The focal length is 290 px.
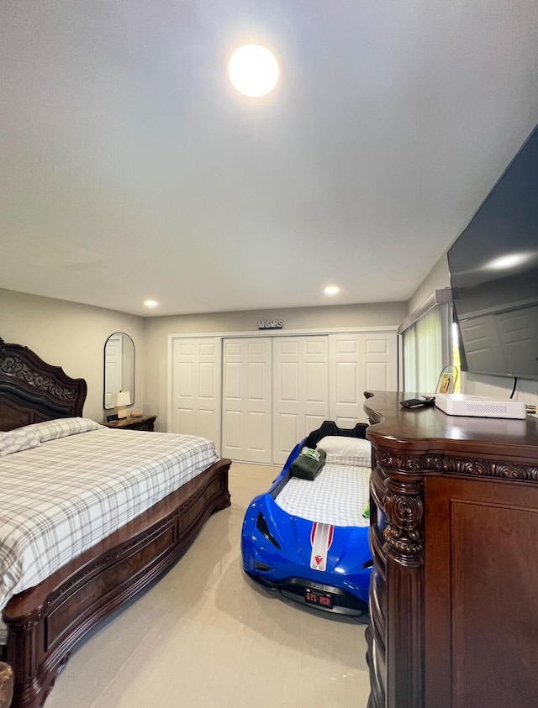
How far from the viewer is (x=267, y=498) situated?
222 cm

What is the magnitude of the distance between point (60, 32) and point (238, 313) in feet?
13.4

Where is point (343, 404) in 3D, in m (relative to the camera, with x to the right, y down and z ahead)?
(1.11, 0.75, 4.30)

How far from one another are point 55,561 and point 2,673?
3.44 ft

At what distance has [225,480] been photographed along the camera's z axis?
3.27 metres

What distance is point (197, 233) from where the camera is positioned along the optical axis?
191 centimetres

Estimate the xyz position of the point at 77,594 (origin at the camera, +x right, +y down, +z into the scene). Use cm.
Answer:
(-105, 131, 158)

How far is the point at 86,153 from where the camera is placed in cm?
119

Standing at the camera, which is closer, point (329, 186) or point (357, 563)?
point (329, 186)

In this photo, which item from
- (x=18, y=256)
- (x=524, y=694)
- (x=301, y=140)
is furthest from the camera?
(x=18, y=256)

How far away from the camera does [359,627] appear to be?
5.67 ft

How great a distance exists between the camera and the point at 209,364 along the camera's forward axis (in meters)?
4.96

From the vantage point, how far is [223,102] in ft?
3.07

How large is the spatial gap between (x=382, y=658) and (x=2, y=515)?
1.91 meters

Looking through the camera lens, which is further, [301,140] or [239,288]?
[239,288]

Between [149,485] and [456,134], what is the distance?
2783mm

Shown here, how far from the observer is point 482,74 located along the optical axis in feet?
2.75

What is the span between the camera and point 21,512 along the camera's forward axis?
5.17 ft

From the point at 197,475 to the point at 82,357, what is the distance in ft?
8.69

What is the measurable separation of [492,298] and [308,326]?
3.35m

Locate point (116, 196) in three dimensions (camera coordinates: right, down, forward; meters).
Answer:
(-0.80, -0.82, 1.50)

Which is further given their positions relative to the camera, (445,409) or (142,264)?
(142,264)

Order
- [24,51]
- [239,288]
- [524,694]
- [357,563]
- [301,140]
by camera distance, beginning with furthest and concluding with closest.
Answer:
[239,288] > [357,563] > [301,140] > [24,51] > [524,694]
